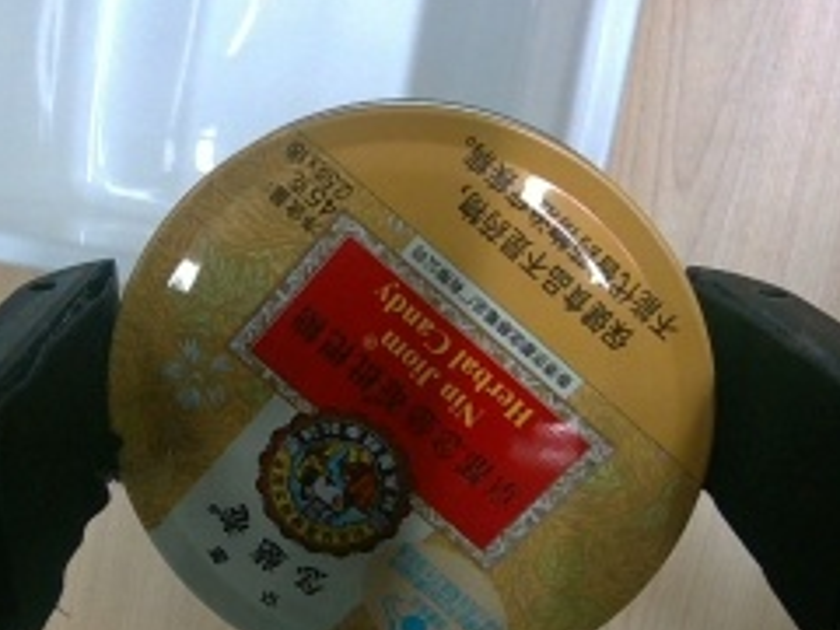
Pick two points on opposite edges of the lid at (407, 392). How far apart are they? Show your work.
True span ~ 6.8 cm
Edges: (113, 392), (712, 392)
Span in pixels = 712 - 113 = 599 px
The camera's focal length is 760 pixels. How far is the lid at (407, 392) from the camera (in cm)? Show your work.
Distance = focal length * true span / span in pixels = 760 * 6.8 / 599 = 8.6 cm
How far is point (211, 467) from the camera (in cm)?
8.8
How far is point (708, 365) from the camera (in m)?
0.083
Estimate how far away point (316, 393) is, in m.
0.085
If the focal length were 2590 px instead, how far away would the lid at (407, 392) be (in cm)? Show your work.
Distance = focal length * true span / span in pixels = 2590 * 6.8 / 599 = 29.4 cm
